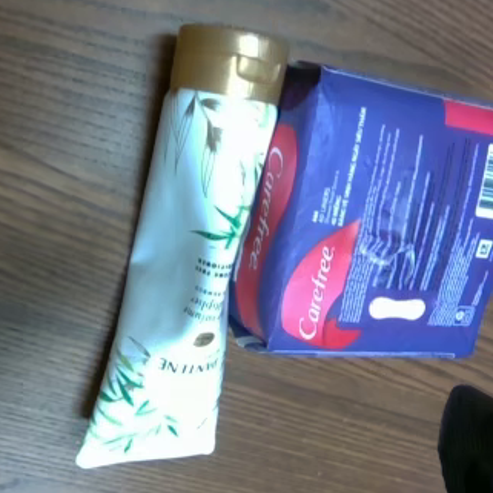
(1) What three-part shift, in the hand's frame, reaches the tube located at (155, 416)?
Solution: left: 0.007 metres, down: 0.107 metres, forward: 0.103 metres
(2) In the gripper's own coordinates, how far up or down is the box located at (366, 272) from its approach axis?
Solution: down: 0.035 metres
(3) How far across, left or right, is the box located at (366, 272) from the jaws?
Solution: right: 0.083 metres
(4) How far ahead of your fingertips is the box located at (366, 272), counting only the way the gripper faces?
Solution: 0.114 metres
